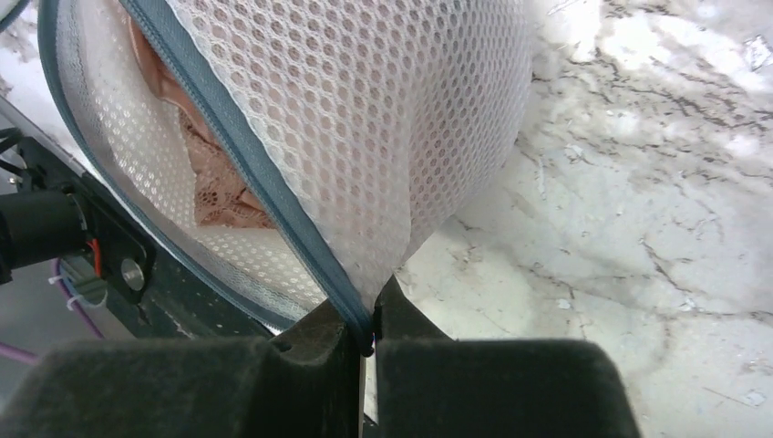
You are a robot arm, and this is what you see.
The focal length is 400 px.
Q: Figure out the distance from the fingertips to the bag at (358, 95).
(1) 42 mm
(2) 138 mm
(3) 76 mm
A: 3
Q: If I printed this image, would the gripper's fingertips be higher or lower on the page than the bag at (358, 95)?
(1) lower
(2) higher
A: 1
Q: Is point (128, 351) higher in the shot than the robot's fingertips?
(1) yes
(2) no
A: 2
